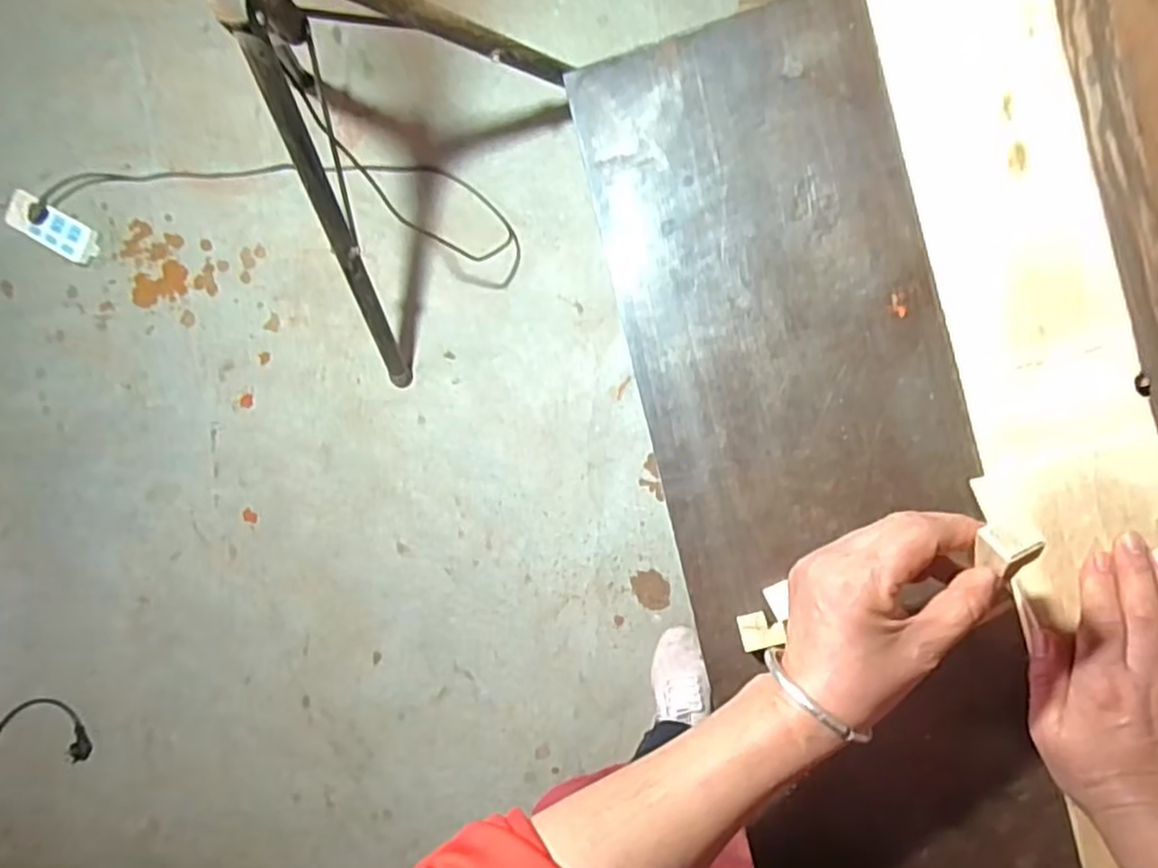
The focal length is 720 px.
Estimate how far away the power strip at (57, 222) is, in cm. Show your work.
Edges: (7, 204), (97, 254)
Physical size ~ 20.5 cm
Apparent size = sqrt((97 - 7)**2 + (254 - 204)**2) = 103 px
Depth = focal length * physical size / apparent size = 720 * 20.5 / 103 = 143.3 cm
